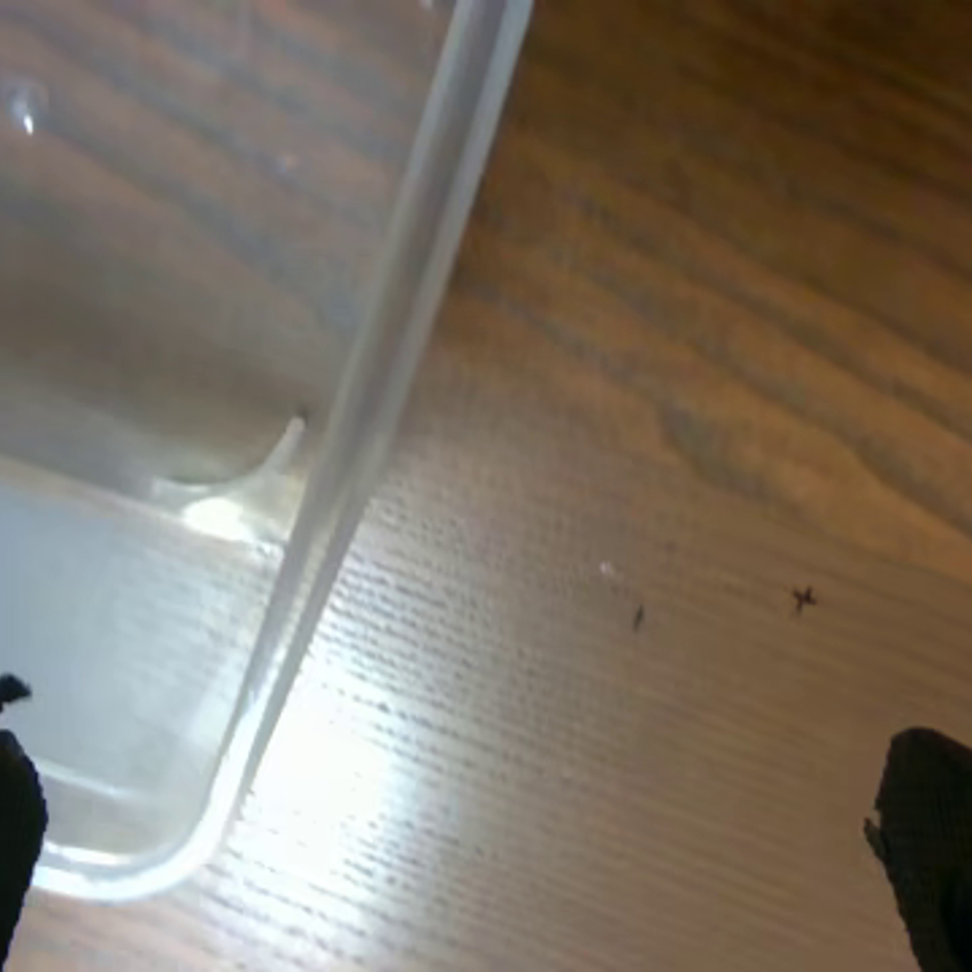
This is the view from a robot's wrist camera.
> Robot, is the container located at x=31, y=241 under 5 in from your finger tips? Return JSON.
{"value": false}
